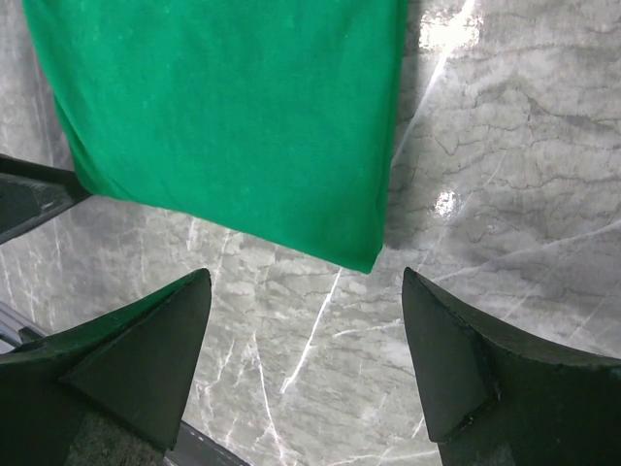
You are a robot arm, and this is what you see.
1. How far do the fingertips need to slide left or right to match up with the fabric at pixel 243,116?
Left: 1.1 in.
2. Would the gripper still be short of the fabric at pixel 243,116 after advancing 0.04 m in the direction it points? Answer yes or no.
Yes.
